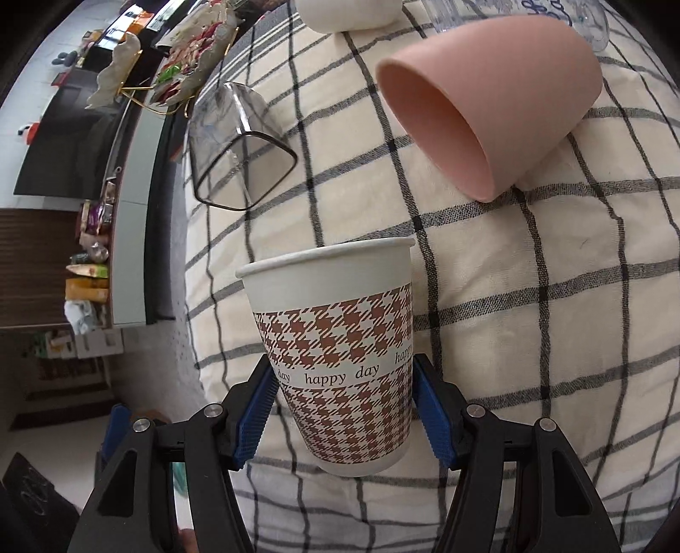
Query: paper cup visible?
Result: yes
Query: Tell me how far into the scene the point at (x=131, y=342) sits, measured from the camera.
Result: about 1.719 metres
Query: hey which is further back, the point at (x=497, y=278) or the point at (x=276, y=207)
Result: the point at (x=276, y=207)
